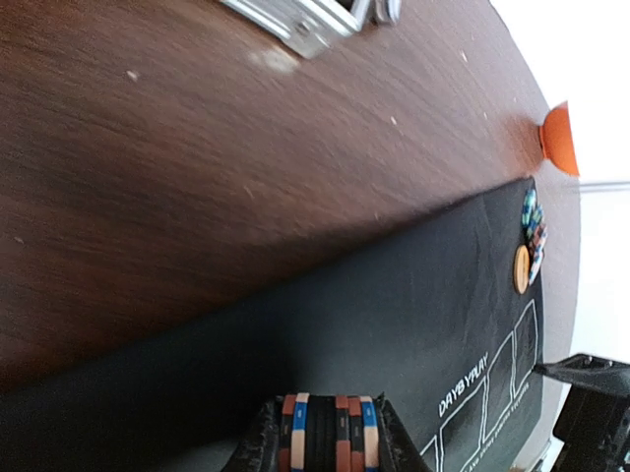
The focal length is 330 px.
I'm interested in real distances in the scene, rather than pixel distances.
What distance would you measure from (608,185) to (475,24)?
766 mm

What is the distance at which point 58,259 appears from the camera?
74mm

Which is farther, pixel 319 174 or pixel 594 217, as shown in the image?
pixel 594 217

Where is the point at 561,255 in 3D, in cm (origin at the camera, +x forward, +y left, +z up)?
(48.8, -42.4, -1.7)

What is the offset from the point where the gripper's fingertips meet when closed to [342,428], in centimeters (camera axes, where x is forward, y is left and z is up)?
(-1.9, -0.4, 0.7)

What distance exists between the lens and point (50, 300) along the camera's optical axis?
0.072 meters

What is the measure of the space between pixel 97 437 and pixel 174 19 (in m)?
0.143

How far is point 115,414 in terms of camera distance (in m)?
0.078

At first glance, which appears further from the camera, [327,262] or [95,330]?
[327,262]

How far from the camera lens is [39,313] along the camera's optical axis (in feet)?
0.229

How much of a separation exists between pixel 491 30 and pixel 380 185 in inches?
12.27

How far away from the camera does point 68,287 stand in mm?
76

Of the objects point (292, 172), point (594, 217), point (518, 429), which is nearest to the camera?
point (292, 172)

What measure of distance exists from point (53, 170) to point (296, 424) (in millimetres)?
99

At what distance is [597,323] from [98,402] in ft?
3.195

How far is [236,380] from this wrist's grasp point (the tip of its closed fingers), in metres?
0.034

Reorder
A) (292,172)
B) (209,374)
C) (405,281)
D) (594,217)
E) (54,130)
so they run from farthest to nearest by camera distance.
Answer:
(594,217) → (405,281) → (292,172) → (209,374) → (54,130)

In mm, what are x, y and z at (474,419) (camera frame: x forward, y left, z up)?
(241, -131, -151)

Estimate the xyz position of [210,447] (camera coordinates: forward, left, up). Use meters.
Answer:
(0.097, 0.040, -0.071)

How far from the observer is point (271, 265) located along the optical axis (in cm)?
12.1

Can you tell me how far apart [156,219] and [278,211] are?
4.6cm

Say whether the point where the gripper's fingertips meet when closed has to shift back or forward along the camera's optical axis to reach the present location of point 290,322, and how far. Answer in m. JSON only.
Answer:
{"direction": "forward", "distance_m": 0.026}

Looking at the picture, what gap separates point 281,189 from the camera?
0.407ft

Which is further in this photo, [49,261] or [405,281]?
[405,281]

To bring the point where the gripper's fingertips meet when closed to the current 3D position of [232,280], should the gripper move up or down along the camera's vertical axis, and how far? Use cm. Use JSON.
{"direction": "up", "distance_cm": 4.0}

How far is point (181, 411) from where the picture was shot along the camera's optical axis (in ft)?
0.301

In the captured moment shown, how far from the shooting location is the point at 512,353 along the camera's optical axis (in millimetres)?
296
